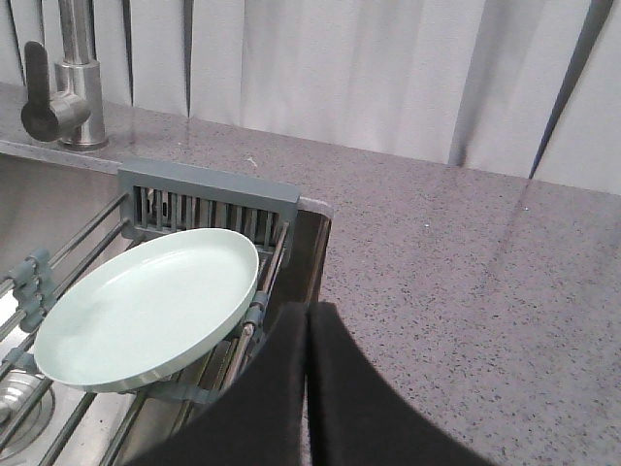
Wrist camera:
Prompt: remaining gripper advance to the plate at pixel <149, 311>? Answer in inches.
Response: Still 10.0 inches.

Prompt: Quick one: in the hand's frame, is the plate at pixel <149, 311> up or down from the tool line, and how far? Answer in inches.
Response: You'd move 6.0 inches down.

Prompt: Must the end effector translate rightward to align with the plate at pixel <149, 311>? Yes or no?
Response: no

